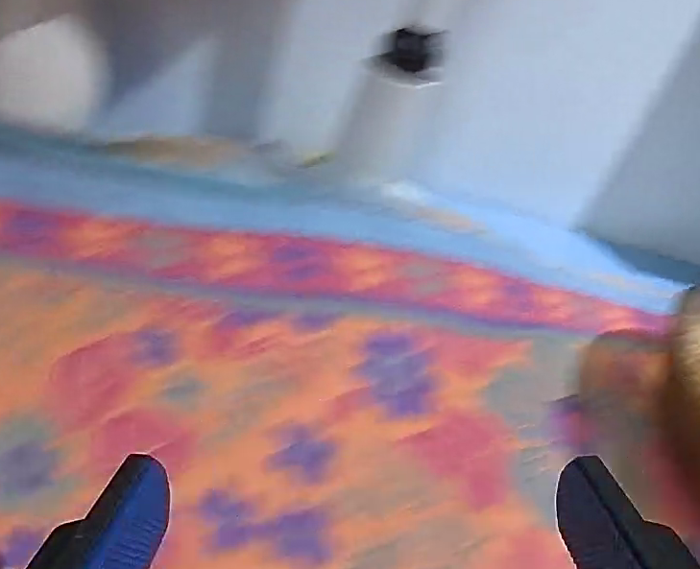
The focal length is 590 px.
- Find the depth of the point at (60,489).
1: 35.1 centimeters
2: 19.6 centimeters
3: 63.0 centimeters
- 2
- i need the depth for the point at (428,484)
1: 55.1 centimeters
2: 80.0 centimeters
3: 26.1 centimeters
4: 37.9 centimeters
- 3
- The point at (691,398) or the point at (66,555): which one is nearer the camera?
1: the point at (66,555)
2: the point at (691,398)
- 1
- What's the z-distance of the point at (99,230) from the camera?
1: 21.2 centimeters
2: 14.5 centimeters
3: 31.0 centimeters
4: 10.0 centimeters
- 3
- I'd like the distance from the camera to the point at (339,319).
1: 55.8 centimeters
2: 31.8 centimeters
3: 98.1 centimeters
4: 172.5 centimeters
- 2
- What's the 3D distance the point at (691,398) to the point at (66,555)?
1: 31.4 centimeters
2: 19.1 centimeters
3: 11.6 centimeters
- 1
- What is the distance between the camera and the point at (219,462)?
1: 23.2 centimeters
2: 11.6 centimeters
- 1
